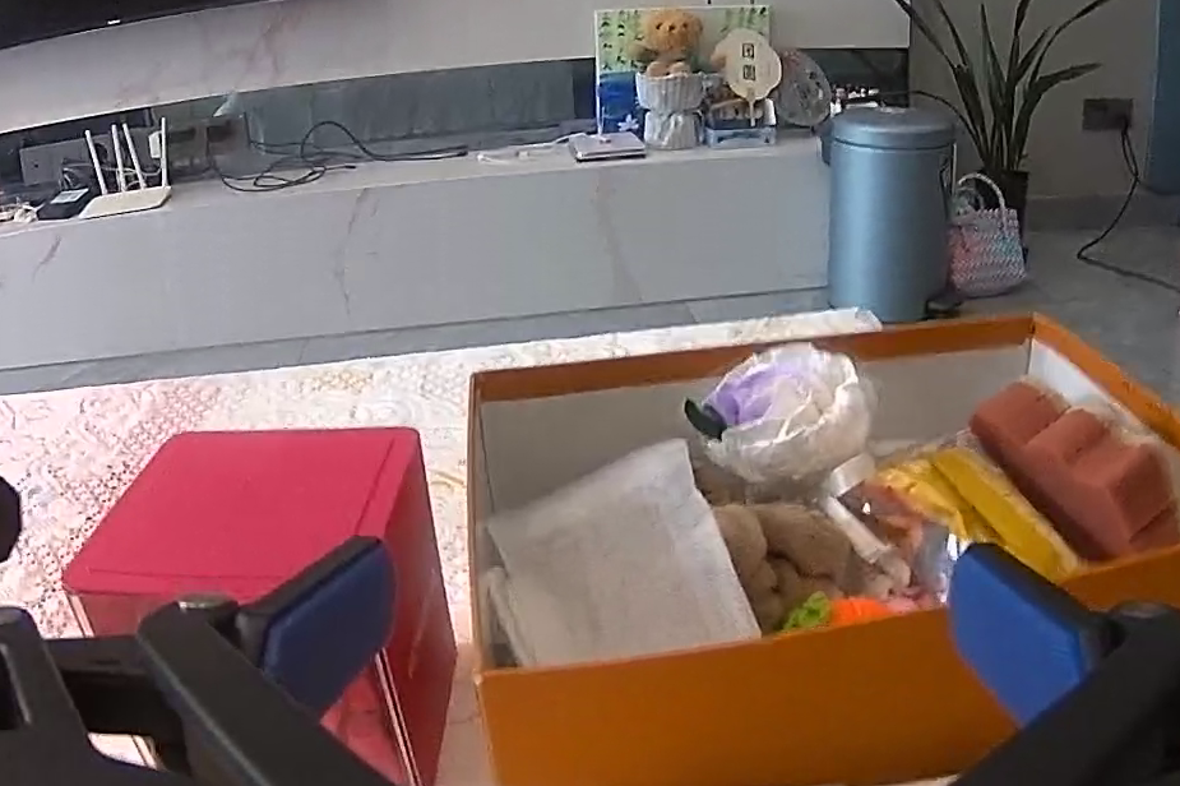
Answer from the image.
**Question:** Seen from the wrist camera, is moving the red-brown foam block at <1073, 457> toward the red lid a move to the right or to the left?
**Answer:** left

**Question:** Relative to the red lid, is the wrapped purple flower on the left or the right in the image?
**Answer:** right

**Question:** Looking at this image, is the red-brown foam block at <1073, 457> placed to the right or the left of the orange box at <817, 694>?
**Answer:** right

